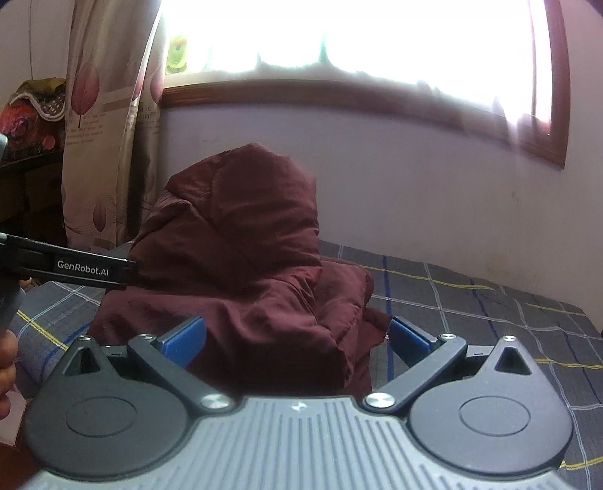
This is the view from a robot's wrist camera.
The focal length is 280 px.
How far is the point at (166, 89) to the pale wall @ (415, 181)?
(a) 247.6cm (b) 137.0cm (c) 447.5cm (d) 75.8cm
d
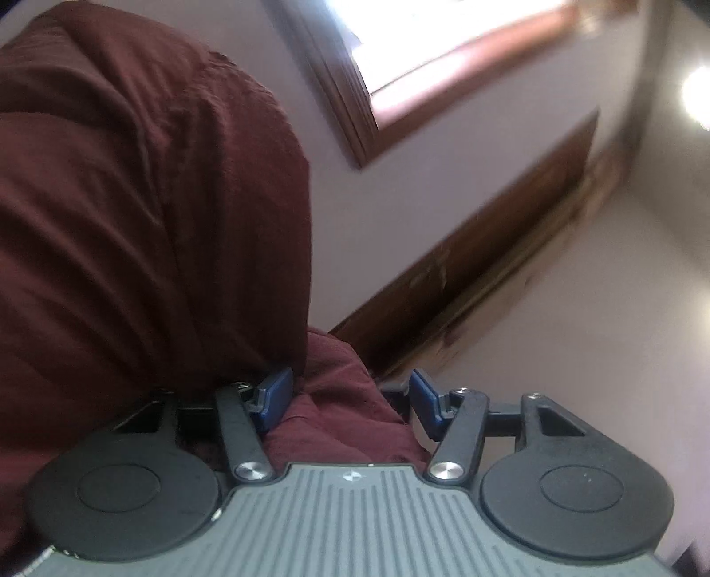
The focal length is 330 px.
How far is the point at (335, 24) to the point at (427, 318)?
(a) 117.1cm (b) 46.8cm (c) 29.6cm (d) 74.1cm
a
